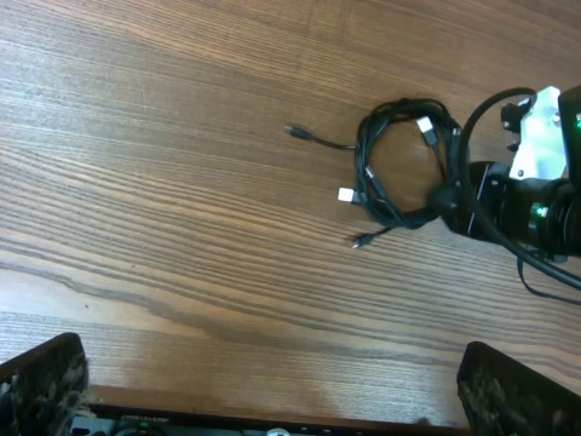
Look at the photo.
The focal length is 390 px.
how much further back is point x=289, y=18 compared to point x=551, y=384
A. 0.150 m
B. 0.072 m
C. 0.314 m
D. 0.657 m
C. 0.314 m
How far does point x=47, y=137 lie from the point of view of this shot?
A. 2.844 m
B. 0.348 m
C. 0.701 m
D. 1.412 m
B. 0.348 m
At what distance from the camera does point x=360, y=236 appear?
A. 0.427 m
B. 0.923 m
A. 0.427 m
